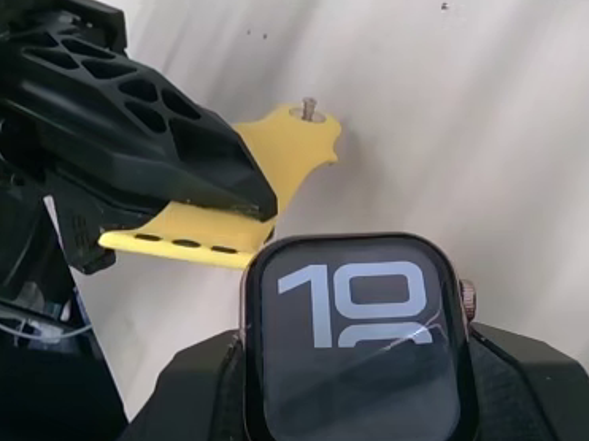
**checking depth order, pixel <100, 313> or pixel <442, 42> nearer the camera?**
pixel <442, 42>

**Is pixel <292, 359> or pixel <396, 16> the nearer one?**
pixel <292, 359>

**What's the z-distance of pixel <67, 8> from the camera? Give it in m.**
0.166 meters

